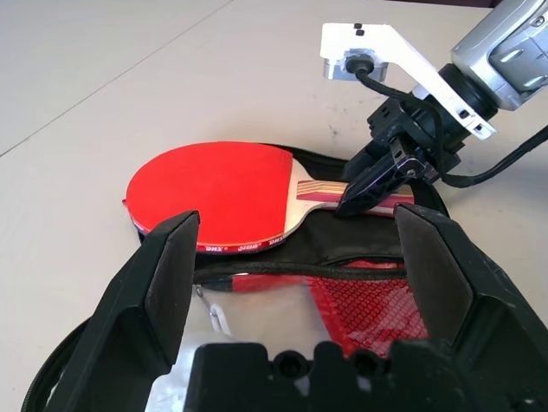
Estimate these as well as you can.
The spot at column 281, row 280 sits 0.264 metres from the camera.
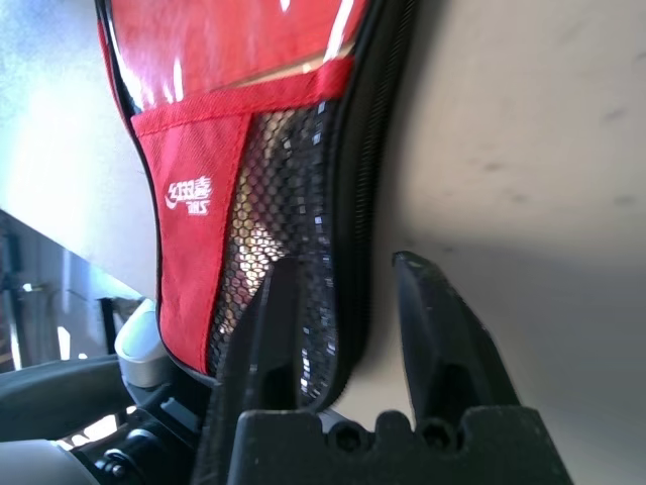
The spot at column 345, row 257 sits 0.138 metres from the camera.
